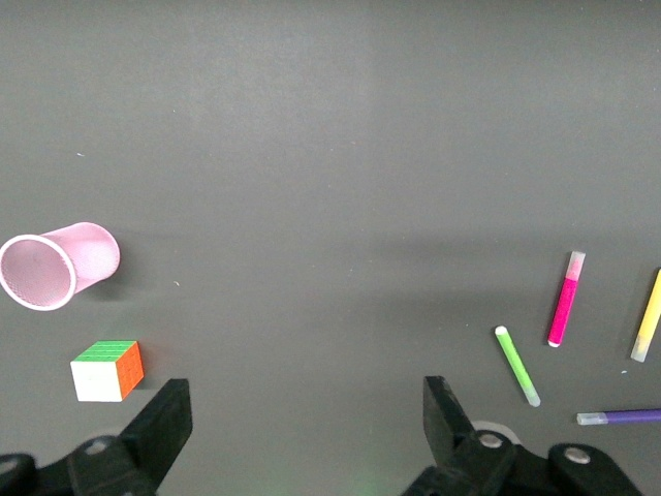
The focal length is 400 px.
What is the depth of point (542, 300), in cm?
52.6
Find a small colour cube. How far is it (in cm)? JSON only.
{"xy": [106, 370], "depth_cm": 51.6}
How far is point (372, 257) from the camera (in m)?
0.522
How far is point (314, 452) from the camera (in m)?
0.609
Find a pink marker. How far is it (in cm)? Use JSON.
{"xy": [565, 300], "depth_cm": 51.6}
